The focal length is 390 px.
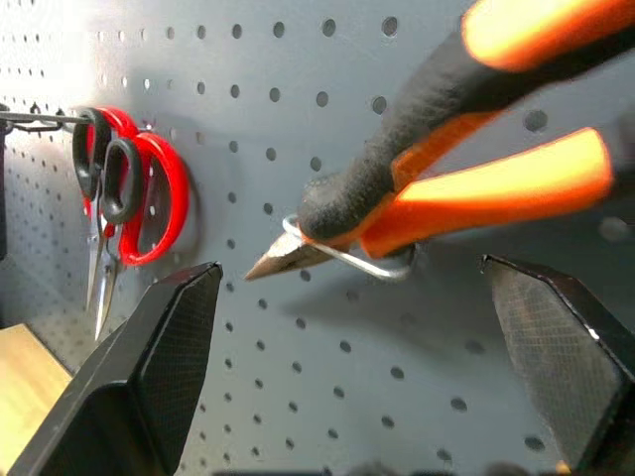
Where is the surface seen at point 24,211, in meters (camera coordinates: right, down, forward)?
(-0.297, -0.029, 0.400)

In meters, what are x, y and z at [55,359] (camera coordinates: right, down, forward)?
(-0.298, 0.139, 0.450)

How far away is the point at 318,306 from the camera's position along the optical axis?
167 mm

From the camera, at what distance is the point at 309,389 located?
0.184 meters

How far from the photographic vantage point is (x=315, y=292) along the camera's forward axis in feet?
0.546

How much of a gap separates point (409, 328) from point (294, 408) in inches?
3.46

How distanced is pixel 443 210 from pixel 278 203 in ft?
0.284

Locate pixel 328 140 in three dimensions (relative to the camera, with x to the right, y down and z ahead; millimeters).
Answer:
(6, -37, 147)

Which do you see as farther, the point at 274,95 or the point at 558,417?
the point at 274,95

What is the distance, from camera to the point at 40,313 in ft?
1.484

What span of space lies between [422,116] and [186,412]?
0.232 feet

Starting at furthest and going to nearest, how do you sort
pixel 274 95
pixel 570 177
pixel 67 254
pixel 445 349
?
pixel 67 254
pixel 274 95
pixel 445 349
pixel 570 177

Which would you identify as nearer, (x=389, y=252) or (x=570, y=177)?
(x=570, y=177)

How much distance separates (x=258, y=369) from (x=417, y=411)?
0.293ft

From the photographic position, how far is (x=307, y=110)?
0.495 feet

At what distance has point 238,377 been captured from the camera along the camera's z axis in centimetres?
21.9

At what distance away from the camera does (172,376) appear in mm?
71

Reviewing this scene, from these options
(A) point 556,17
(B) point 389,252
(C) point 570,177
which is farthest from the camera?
(B) point 389,252

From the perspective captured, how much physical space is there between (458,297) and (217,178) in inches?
4.88

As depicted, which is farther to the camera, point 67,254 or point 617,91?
point 67,254

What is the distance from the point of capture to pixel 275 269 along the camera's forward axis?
13.9 cm

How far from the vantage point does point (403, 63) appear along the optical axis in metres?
0.125

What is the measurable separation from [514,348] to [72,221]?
13.52 inches
